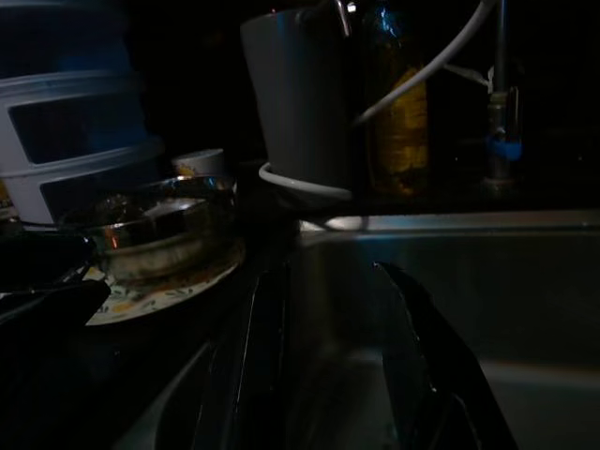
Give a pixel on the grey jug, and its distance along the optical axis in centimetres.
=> column 300, row 104, 45.2 cm
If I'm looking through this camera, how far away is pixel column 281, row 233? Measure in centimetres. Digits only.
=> 46.8
